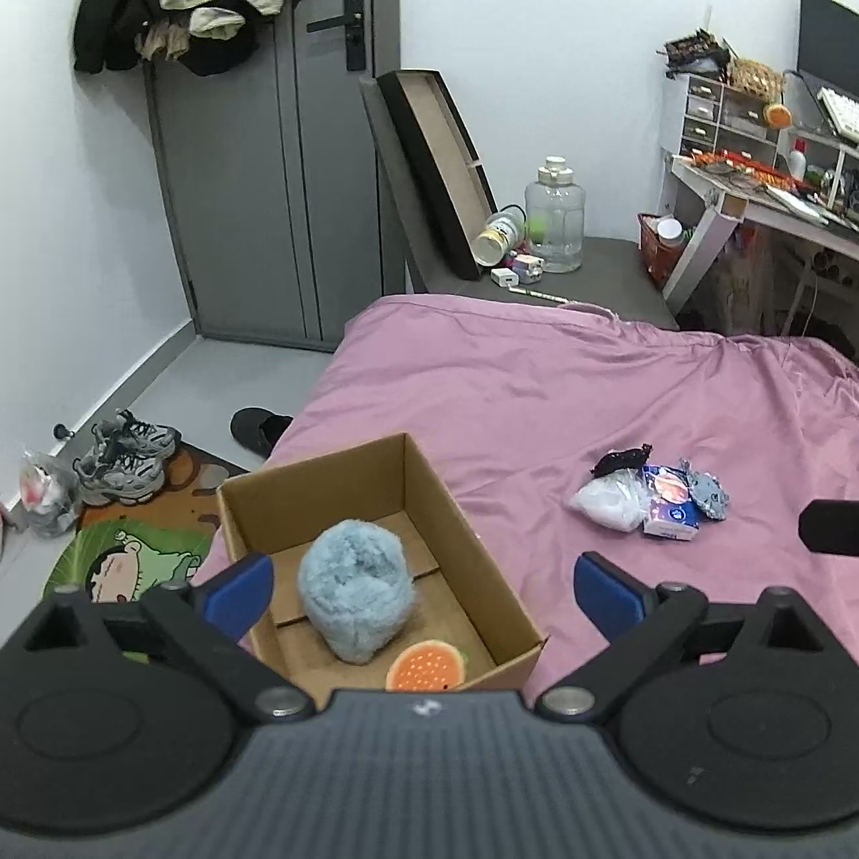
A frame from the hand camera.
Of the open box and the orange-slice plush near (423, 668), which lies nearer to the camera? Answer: The orange-slice plush.
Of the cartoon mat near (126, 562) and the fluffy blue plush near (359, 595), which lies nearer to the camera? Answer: The fluffy blue plush.
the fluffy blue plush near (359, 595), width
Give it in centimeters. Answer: 8.2 centimeters.
